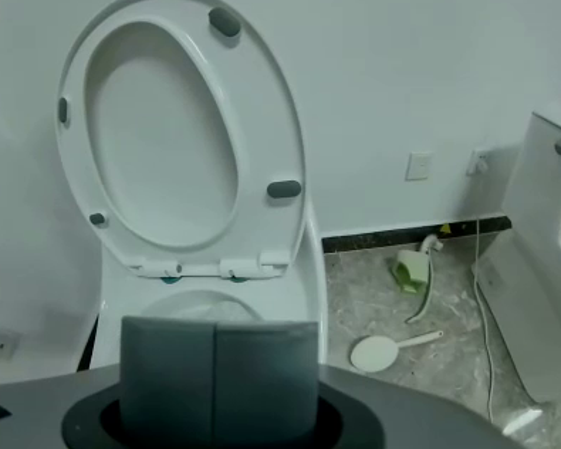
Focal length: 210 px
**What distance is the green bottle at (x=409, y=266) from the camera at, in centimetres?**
73.2

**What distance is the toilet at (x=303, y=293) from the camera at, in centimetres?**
31.9

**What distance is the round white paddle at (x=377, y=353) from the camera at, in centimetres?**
57.9

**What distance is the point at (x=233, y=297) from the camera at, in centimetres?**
34.3

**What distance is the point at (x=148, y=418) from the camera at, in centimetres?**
4.6

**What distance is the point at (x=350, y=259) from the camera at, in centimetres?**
89.3

